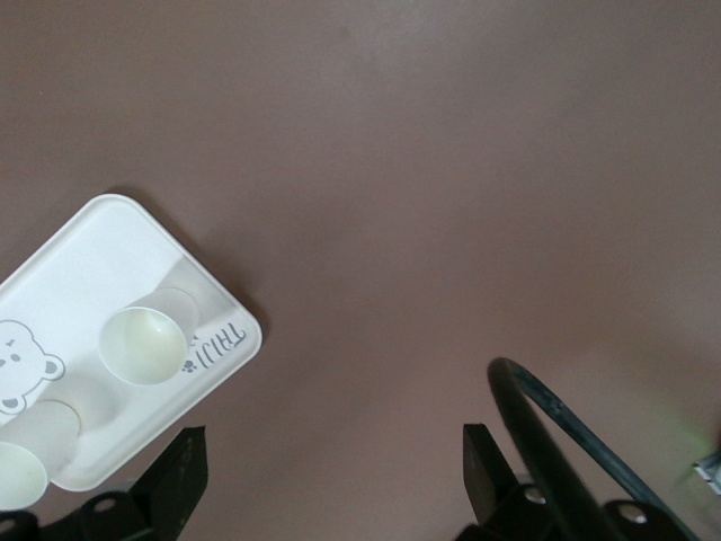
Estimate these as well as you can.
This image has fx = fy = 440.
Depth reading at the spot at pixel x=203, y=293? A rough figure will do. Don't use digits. Forty-five centimetres.
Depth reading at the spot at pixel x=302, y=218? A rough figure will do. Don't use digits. Forty-four centimetres.
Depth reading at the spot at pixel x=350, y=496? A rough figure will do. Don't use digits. Fifty-five centimetres.
